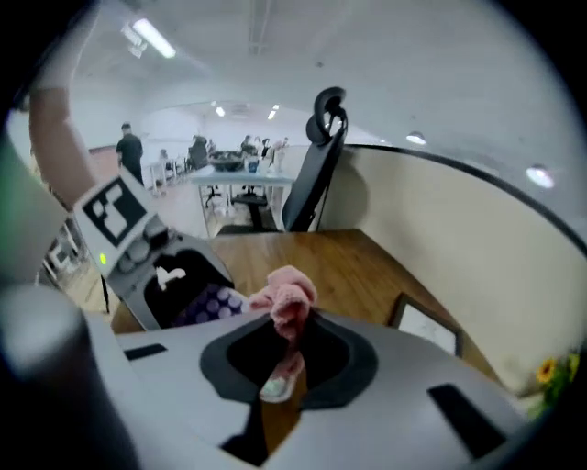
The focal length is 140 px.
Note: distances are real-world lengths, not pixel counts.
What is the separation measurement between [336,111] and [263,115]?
4899 mm

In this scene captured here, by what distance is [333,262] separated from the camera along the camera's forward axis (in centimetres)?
29.0

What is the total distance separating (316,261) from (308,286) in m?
0.19

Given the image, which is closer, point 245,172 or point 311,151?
point 311,151

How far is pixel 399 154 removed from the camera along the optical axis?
283 mm

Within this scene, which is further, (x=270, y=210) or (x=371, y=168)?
(x=270, y=210)

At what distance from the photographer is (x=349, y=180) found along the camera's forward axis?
0.47 m

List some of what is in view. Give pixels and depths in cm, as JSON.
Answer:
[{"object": "calculator", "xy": [208, 305], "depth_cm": 14.7}, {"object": "cloth", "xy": [285, 299], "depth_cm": 8.3}]

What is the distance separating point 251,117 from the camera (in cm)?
360.0

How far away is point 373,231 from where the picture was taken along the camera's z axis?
15.32 inches

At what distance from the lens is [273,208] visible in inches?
81.49

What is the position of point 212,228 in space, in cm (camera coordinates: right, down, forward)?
(-114.1, -12.4, 176.7)

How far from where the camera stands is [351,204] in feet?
1.57

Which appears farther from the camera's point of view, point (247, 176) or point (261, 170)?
point (261, 170)

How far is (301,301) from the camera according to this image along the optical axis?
0.290ft

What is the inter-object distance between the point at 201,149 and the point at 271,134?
2.85m

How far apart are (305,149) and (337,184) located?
0.51 m

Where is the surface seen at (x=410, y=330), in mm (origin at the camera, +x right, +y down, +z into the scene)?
(179, 143, 152)
